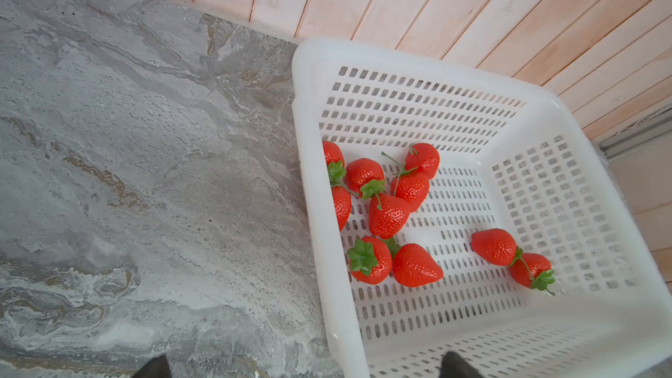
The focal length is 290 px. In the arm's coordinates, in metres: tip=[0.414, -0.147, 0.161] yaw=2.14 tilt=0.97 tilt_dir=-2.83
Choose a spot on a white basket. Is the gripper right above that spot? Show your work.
White basket: at (521, 179)
Where the gripper would land: (237, 359)
Error right in the image ≈ 0.315 m
Error up in the image ≈ 0.180 m
Image right, in the arm's axes = (cos(yaw), sin(yaw)) = (cos(2.14), sin(2.14)) = (-0.539, 0.842)
Image up, in the arm's axes = (-sin(yaw), cos(yaw)) = (-0.842, -0.539)
Move = error right × image right + error up × image up = 0.315 × (-0.539, 0.842) + 0.180 × (-0.842, -0.539) = (-0.321, 0.168) m
Target = tip + move = (0.414, -0.147) + (-0.321, 0.168) = (0.093, 0.021) m
Distance to move = √((-0.321)² + 0.168²) = 0.362 m
Lined up (within 0.02 m)? 0.362 ≥ 0.02, so no
